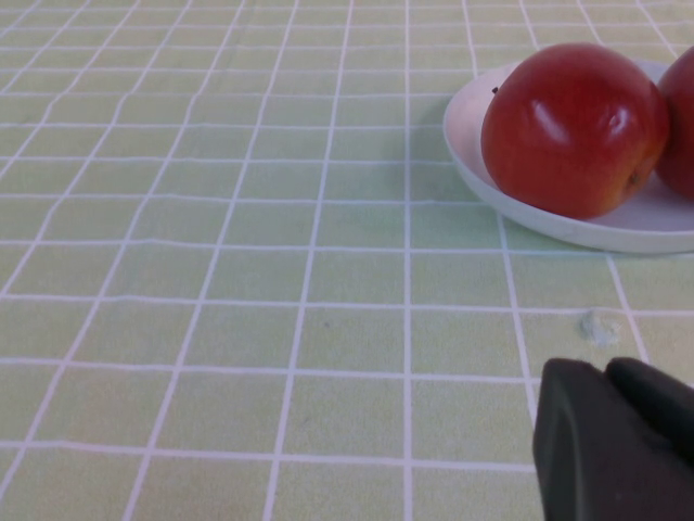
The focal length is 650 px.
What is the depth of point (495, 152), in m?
0.31
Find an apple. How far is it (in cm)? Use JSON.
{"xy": [577, 122], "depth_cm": 28.4}
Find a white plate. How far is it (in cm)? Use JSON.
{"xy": [654, 223], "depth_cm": 32.8}
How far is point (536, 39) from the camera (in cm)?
50.1
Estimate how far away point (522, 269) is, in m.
0.31
